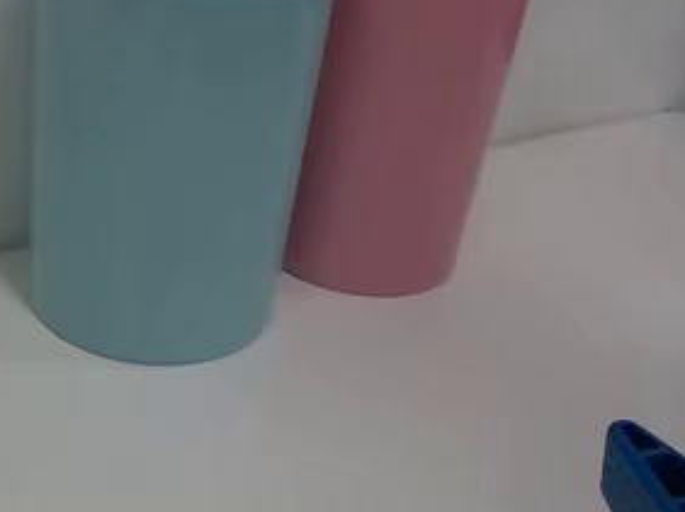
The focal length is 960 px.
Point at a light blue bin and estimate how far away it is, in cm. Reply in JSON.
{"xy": [176, 95], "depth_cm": 45.5}
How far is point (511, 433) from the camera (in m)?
0.506
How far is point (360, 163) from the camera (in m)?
0.583
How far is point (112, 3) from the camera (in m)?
0.441
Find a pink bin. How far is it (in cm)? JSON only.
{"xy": [419, 52], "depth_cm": 55.3}
